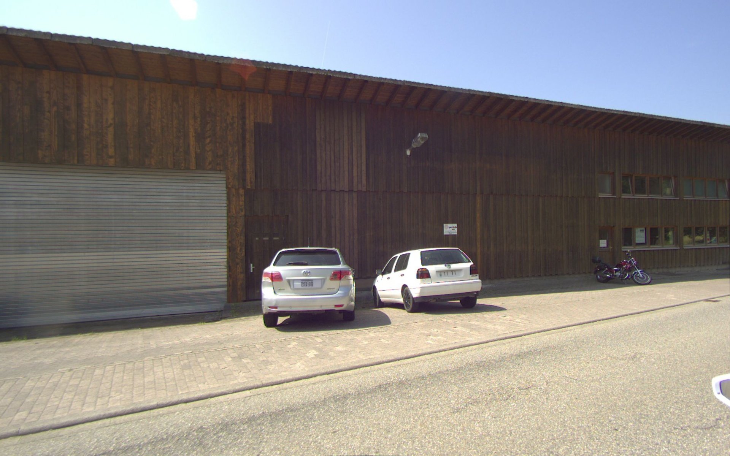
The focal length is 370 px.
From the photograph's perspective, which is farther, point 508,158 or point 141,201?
point 508,158

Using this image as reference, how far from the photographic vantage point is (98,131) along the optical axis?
1048 centimetres

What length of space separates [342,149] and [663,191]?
17.1 metres

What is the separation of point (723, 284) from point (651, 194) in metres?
7.23

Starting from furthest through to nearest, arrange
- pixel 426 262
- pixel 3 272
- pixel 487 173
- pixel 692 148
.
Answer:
pixel 692 148 → pixel 487 173 → pixel 3 272 → pixel 426 262

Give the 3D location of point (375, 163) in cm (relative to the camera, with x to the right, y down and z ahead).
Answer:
(29, -230, 1338)

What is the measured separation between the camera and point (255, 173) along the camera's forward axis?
11899 mm

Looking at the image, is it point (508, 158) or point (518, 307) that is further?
point (508, 158)

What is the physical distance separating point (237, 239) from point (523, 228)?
1128cm

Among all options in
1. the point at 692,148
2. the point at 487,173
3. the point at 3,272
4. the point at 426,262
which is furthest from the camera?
the point at 692,148

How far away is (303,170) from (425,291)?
6.49 metres

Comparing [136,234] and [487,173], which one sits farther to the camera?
[487,173]

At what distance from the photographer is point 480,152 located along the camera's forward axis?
586 inches

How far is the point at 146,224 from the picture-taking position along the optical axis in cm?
1119

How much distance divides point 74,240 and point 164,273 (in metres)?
2.44

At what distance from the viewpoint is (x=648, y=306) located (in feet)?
28.9

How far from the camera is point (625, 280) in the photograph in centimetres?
1476

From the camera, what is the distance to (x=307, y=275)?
6.50 meters

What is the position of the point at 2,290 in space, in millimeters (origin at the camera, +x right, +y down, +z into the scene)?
(-9772, 1541, 10020)

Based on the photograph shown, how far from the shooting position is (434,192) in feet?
46.6

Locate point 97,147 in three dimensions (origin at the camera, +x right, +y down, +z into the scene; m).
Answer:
(-7.56, -2.24, 10.48)

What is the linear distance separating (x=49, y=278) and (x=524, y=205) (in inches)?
646

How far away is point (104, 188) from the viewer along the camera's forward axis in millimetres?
10817
